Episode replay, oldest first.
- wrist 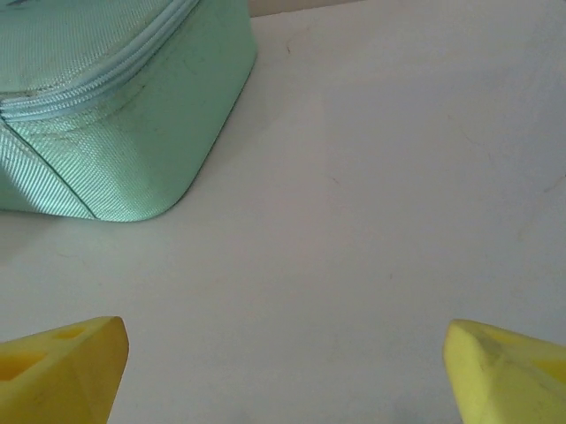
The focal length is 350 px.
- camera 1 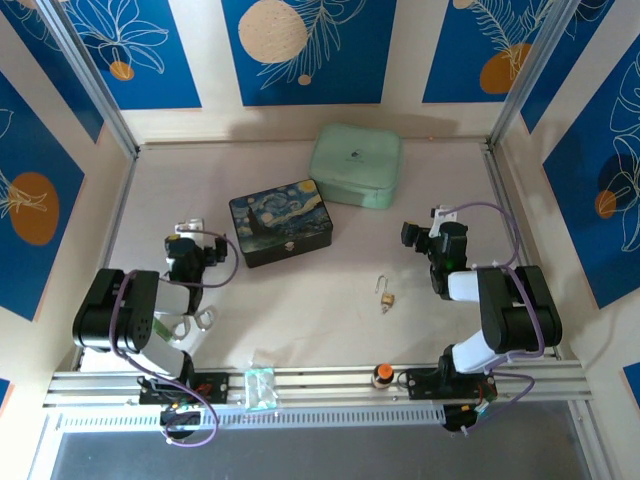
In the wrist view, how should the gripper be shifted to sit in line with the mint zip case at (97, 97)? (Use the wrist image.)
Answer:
8.3 cm to the left and 4.9 cm up
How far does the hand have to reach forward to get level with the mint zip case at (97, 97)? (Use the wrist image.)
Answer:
approx. 8.7 cm
